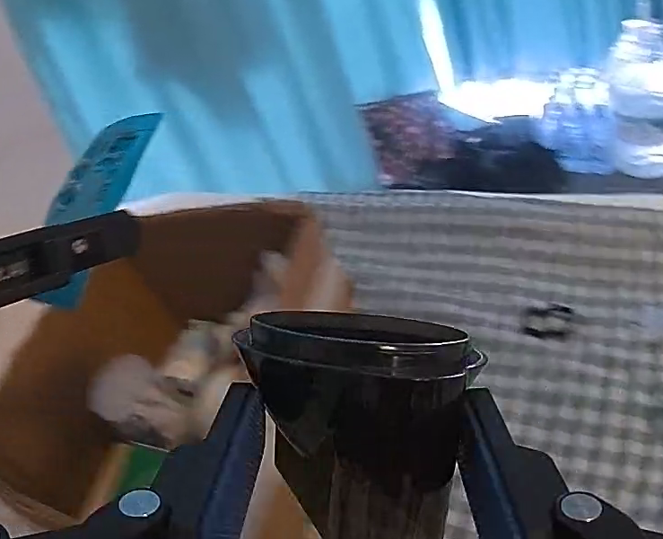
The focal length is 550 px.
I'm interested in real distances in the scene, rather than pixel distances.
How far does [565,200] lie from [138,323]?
0.414 meters

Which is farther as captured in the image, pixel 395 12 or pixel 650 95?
pixel 395 12

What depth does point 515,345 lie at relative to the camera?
41.0cm

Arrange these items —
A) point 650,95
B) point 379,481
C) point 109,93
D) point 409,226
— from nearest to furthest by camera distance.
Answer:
point 379,481, point 409,226, point 109,93, point 650,95

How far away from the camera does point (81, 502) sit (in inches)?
15.19

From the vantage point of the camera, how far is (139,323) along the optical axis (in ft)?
1.635

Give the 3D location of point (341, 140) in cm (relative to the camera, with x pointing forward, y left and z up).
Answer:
(145.3, -2.5, 34.5)

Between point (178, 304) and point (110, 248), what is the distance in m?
0.343

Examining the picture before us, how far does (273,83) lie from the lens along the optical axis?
1.213m

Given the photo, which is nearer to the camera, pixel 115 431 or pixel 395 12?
pixel 115 431

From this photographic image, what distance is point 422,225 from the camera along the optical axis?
0.525 m

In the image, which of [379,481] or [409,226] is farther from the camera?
[409,226]

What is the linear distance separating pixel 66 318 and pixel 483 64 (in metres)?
1.998

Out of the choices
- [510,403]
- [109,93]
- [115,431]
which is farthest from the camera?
[109,93]

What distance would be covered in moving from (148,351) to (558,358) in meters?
0.364

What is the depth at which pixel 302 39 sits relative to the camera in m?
1.289

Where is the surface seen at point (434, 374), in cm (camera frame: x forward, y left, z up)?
(10.1, -1.9, -2.0)

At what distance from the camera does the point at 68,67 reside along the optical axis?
80.6 centimetres

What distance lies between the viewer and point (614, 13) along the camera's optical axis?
163.8cm

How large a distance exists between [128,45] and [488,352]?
0.824 meters

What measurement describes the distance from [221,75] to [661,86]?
112.3 centimetres

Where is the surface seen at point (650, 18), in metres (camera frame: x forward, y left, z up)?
(1.543, -1.106, 0.875)

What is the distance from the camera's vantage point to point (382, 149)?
167.3cm
